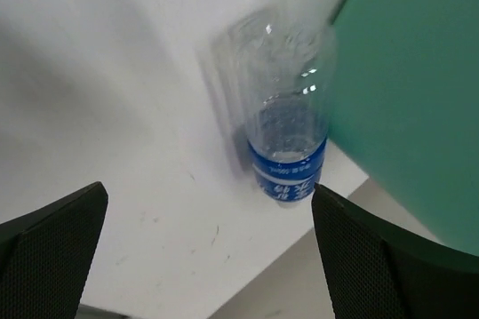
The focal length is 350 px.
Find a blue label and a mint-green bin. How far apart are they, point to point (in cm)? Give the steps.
Blue label: pixel (288, 181), depth ≈ 28.9 cm
Mint-green bin: pixel (419, 119), depth ≈ 22.6 cm
Difference across the image ≈ 8.7 cm
Depth difference = 28.9 − 22.6 = 6.3 cm
Straight-line distance = √(difference across the image² + depth difference²) = √(8.7² + 6.3²) = 10.7 cm
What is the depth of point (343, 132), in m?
0.286
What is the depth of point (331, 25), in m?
0.284
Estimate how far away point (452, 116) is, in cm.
20.9
